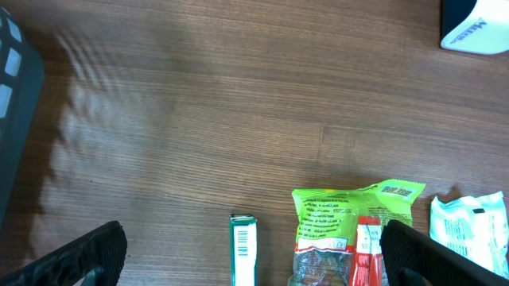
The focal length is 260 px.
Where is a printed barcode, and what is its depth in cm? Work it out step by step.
Pixel: (242, 233)
Edge pixels: (242, 230), (242, 256)
Apparent size = 256 − 230 = 26 px
Real size ≈ 2.3 cm
Distance from the camera = focal length × real size ÷ apparent size = 260 × 2.3 ÷ 26 = 23.0 cm
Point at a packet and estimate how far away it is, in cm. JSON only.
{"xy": [331, 209], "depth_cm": 24.0}
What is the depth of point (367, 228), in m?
0.236
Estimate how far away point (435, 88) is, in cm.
30.9
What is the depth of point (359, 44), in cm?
30.6
